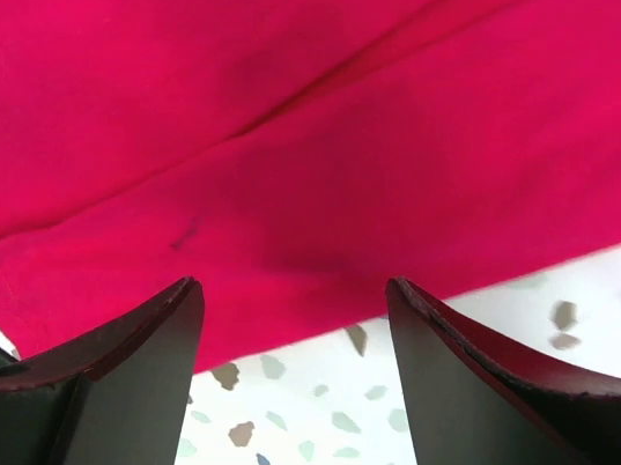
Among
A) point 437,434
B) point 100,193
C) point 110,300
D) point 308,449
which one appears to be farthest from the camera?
point 308,449

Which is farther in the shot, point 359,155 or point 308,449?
point 308,449

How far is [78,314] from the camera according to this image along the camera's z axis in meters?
0.215

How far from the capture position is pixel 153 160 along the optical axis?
0.180 m

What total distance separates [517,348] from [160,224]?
0.147 meters

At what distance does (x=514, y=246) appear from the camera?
0.174 m

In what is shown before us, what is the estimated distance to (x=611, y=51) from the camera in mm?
143

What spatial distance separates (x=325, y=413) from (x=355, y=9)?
0.590ft

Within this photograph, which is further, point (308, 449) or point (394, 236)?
point (308, 449)

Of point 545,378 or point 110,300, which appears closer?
point 545,378

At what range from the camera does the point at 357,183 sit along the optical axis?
6.81 inches

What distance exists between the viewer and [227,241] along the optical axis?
190 millimetres

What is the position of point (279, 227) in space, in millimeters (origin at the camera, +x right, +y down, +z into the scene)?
(-13, -2, 185)

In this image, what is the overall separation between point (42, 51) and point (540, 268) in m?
0.208

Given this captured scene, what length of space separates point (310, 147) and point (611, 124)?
101 millimetres

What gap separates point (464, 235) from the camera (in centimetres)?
17.5

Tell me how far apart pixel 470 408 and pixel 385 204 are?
104mm

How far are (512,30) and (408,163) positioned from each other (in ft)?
0.174

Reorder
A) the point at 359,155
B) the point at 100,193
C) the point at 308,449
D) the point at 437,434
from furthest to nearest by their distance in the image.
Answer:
the point at 308,449, the point at 100,193, the point at 359,155, the point at 437,434

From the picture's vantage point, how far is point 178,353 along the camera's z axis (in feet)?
0.390

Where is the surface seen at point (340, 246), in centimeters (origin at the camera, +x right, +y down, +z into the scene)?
(1.2, 0.6, 18.5)

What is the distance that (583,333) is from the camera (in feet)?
0.617

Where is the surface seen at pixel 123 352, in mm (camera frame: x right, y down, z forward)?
(-35, 23, 84)
